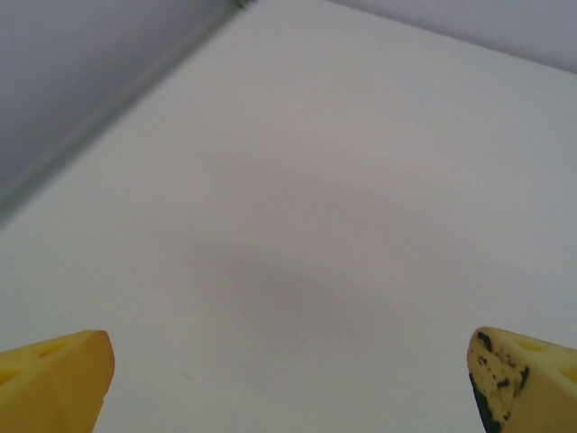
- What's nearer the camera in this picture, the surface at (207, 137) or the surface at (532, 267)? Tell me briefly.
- The surface at (532, 267).
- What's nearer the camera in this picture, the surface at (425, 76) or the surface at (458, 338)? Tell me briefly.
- The surface at (458, 338).
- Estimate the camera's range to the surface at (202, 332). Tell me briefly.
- About 24 cm.
